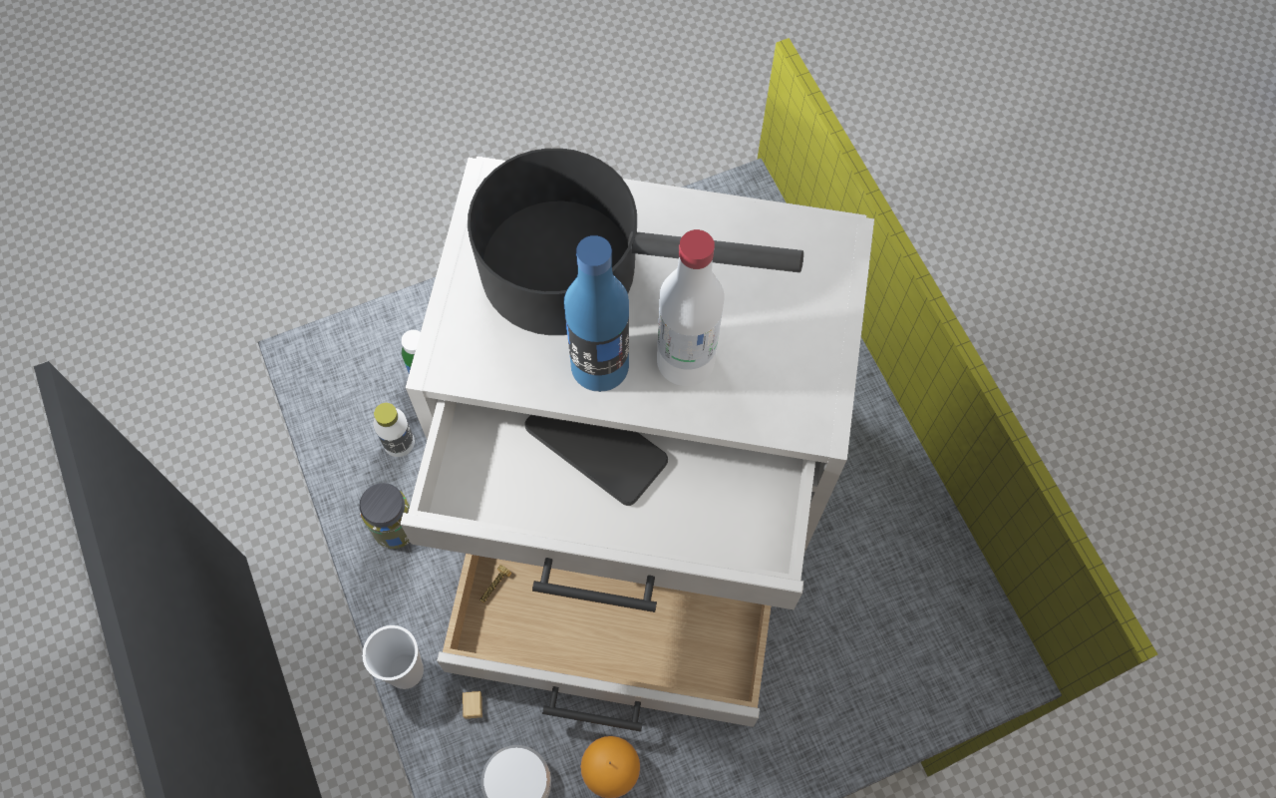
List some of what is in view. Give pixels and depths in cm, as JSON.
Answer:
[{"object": "jar", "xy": [385, 514], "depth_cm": 157.8}]

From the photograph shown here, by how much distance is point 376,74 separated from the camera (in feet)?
9.759

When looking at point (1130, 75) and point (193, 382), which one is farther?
point (1130, 75)

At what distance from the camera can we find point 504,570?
1618 millimetres

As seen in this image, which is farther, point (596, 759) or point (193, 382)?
point (193, 382)

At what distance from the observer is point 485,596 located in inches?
63.41

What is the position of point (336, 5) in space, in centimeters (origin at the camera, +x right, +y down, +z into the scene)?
(-74.8, -97.5, 305.7)

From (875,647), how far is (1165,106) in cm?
193.3

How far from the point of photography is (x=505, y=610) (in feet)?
5.299

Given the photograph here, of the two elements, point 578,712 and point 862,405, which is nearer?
point 578,712

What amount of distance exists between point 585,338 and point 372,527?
0.573m

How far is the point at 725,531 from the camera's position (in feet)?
4.230

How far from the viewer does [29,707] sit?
237.1 cm

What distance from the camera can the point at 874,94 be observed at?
2.960 metres

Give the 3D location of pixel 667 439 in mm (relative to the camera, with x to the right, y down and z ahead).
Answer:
(32, 44, 1330)

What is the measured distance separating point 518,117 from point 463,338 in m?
1.757

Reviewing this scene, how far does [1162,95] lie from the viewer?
296.5cm

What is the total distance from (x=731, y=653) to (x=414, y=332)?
601mm
